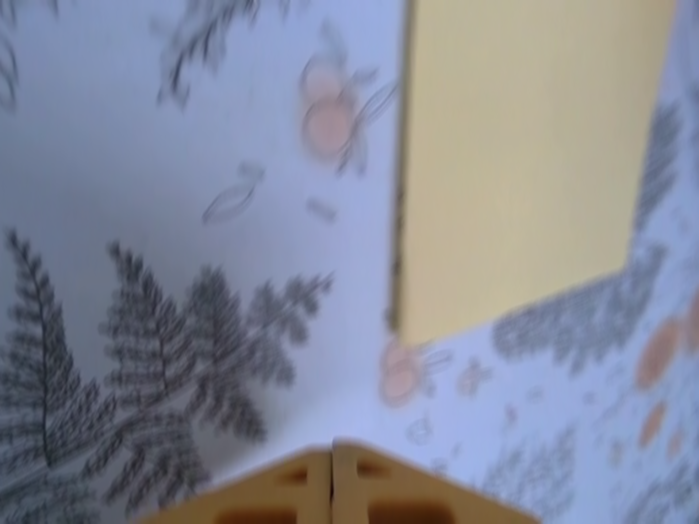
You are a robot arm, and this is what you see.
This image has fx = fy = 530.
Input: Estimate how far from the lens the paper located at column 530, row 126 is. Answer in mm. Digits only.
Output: 126
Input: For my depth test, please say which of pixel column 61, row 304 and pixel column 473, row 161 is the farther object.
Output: pixel column 473, row 161
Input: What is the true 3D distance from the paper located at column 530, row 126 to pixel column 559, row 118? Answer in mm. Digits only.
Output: 11
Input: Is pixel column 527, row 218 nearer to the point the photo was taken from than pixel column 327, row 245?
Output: Nope
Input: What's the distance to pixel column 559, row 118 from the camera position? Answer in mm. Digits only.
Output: 132
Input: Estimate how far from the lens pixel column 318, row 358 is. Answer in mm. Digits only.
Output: 104
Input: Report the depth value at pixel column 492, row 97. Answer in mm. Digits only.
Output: 115
